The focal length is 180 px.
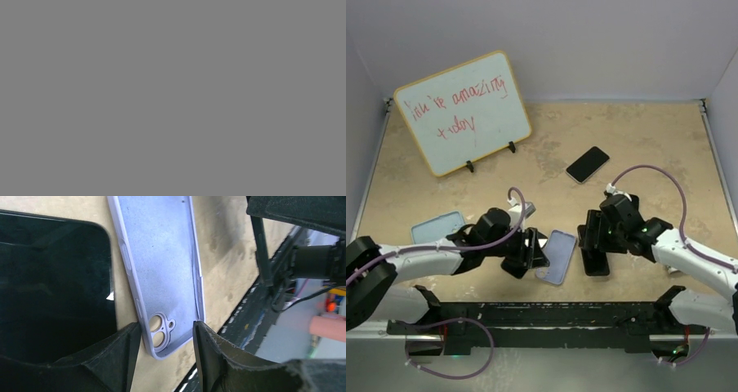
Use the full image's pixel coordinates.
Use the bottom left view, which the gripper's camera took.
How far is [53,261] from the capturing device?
0.10m

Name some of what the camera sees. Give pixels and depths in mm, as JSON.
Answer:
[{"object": "dark phone", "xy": [53, 290], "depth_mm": 103}]

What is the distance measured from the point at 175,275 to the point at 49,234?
0.333 feet

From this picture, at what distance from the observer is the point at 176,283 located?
0.17 m

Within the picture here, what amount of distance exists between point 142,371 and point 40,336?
0.09 m

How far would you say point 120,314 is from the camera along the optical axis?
0.14 metres

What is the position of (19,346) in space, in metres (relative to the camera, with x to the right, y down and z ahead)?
(-0.086, 0.028, 0.096)

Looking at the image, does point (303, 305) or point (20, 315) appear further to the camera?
point (303, 305)

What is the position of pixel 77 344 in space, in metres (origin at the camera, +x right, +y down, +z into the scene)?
(-0.065, 0.033, 0.116)

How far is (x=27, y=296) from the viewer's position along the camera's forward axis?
0.10 metres

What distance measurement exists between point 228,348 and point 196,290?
0.11 meters

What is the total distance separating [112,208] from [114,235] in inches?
0.72

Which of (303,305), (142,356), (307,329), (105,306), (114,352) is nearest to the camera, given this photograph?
(114,352)

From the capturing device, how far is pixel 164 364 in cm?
18.1

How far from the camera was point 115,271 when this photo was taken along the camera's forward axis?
0.13 metres

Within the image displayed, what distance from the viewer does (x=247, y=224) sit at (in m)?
0.24

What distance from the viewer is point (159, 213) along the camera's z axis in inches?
5.73

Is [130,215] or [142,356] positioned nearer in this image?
[130,215]
